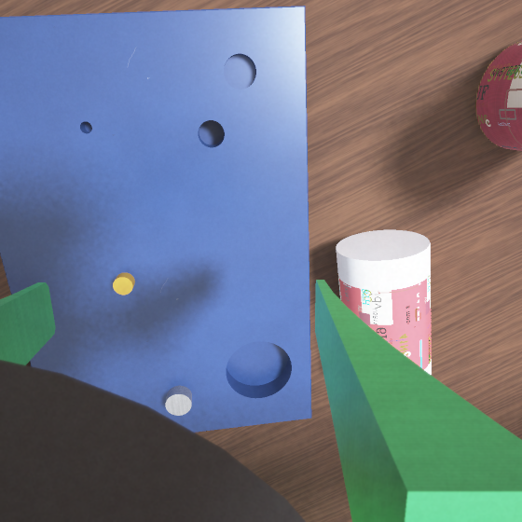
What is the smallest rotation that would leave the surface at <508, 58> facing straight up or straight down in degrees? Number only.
90
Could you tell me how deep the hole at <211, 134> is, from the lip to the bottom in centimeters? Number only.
1.5
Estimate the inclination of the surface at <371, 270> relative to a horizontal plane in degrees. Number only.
33
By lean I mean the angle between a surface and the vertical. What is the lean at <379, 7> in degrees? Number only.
90
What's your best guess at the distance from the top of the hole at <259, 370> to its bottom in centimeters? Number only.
1.2
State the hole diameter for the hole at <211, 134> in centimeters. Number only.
1.2
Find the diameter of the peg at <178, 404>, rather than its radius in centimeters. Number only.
1.4
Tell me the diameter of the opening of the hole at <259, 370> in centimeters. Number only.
3.7
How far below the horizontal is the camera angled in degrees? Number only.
70
